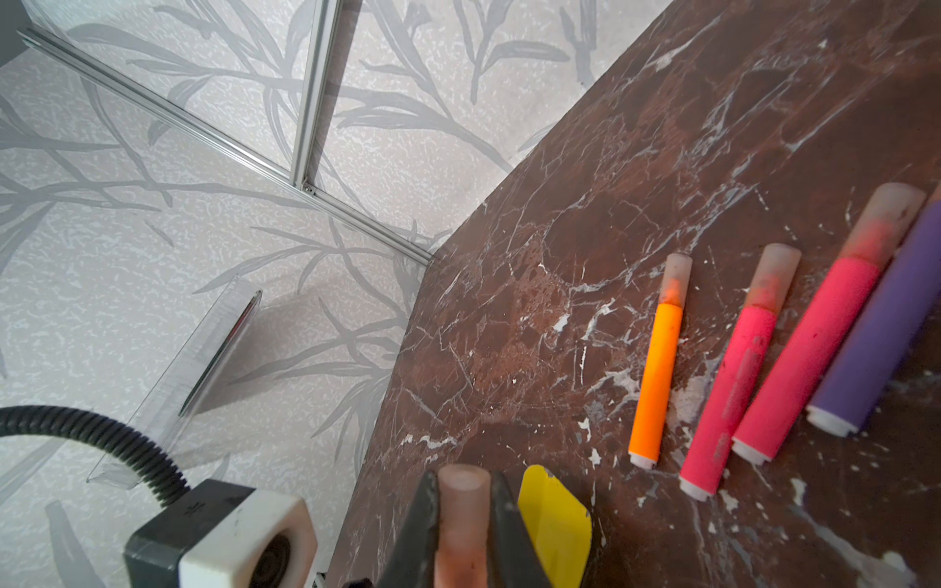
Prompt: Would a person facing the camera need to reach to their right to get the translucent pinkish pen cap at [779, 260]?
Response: no

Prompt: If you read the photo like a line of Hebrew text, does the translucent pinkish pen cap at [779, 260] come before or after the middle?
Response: before

